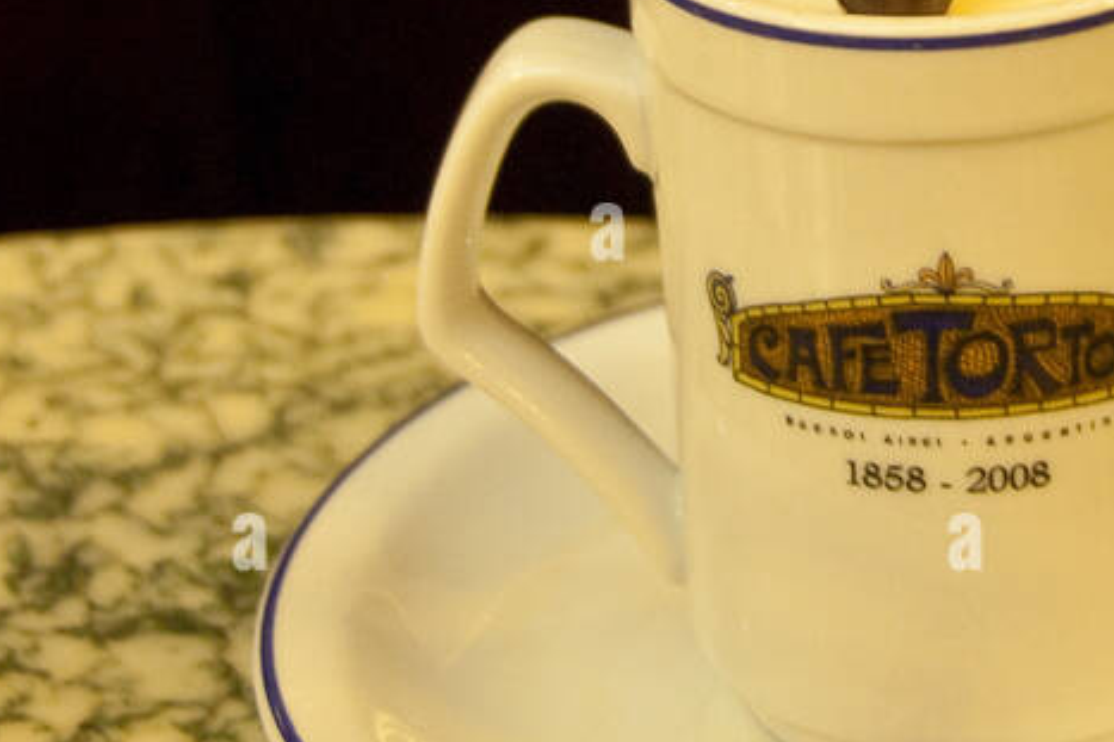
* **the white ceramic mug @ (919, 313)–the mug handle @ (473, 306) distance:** 75 mm
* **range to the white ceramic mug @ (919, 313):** 496 mm
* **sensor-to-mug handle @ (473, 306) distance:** 547 mm
